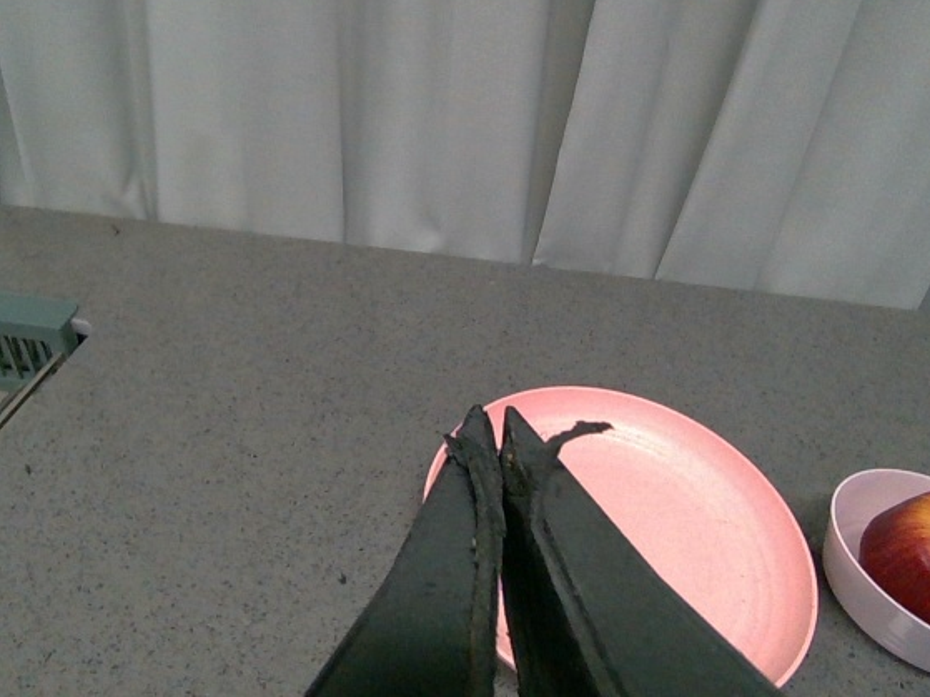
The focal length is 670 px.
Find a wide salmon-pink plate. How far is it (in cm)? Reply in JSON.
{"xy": [679, 489], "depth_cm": 44.6}
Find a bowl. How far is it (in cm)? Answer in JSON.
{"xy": [864, 493], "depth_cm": 41.6}
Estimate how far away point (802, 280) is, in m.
0.673
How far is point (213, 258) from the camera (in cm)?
67.2
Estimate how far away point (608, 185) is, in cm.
63.5
